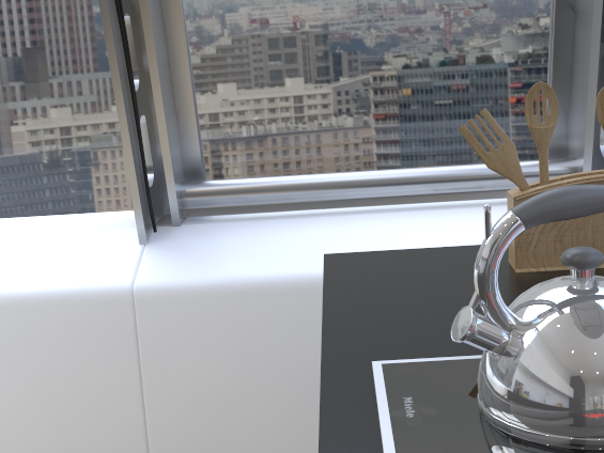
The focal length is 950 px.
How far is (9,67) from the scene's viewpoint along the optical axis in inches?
109

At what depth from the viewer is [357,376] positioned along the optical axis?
111cm

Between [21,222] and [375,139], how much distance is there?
114 cm

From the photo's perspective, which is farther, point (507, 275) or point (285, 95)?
point (285, 95)

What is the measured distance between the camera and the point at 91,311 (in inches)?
99.3

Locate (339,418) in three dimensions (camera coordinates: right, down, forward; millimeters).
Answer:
(39, 200, 995)

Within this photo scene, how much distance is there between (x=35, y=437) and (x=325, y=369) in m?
1.68

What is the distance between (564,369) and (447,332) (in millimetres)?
357

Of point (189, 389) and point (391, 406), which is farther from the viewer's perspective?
point (189, 389)

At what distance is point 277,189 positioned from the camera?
279cm

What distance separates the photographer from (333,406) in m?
1.03

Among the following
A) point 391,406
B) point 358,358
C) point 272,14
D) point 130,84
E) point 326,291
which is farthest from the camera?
point 272,14

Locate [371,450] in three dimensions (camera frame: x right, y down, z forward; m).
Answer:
(0.07, 0.21, 0.91)

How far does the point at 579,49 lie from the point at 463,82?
0.35 meters

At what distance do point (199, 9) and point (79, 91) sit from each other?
17.5 inches

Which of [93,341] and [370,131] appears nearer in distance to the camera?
[93,341]

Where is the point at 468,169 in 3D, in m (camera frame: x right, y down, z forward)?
(0.49, -0.17, 2.78)

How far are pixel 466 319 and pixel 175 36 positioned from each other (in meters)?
1.95

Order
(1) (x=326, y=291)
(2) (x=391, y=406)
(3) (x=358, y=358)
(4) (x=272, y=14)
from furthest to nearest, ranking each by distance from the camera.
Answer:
(4) (x=272, y=14), (1) (x=326, y=291), (3) (x=358, y=358), (2) (x=391, y=406)

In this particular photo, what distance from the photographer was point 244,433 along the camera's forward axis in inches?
101

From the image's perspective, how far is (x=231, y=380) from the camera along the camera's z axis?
255 centimetres

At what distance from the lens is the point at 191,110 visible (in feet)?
9.21

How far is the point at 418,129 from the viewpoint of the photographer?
9.37 ft
